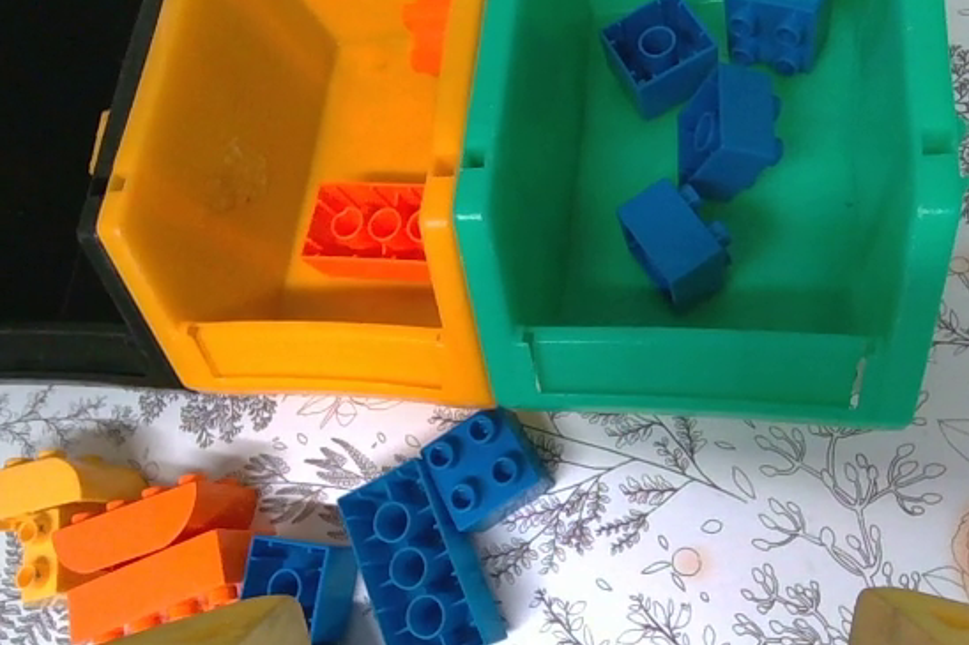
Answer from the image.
how far is the green bin near [708, 373] off the gripper centerline, left or right? Roughly is fine.

38 mm right.

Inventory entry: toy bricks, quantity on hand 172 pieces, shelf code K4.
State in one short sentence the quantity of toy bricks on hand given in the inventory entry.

The entry lists 172 pieces on hand.

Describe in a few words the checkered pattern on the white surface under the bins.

Not checkered; it has line-drawn plants

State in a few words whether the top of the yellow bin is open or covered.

Open, with no cover

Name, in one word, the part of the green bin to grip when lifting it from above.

Rim

